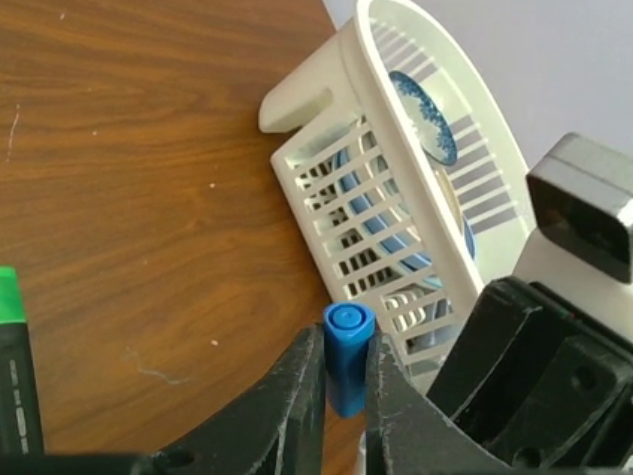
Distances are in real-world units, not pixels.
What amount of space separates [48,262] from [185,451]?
332 mm

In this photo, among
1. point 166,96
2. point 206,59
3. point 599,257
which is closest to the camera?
point 599,257

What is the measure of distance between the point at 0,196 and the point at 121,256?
8.1cm

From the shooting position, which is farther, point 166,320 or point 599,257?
point 166,320

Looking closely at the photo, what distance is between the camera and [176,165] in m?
0.49

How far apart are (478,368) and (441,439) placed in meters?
0.13

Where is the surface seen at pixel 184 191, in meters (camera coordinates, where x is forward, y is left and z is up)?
(0.482, 0.105, 0.036)

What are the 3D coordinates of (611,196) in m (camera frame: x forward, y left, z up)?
(0.172, -0.092, 0.013)

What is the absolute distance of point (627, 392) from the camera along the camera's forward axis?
18.1cm

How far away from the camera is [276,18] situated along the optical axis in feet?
2.33

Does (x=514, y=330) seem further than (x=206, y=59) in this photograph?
No

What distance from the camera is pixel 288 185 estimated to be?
1.833 ft

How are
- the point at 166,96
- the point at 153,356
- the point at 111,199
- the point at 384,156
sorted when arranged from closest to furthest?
the point at 153,356 < the point at 111,199 < the point at 384,156 < the point at 166,96

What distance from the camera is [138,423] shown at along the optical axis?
0.37 m

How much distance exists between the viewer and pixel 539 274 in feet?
0.71

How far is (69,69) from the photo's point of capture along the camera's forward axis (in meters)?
0.45

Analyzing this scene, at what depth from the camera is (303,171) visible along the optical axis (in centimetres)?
54.6

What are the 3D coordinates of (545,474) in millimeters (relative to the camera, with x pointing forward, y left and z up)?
(32, -13, -14)

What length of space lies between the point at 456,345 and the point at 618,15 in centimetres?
65.5

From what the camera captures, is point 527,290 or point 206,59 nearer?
point 527,290

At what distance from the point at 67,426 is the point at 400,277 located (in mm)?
289

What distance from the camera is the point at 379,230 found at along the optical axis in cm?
51.2

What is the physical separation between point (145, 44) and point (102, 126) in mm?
109
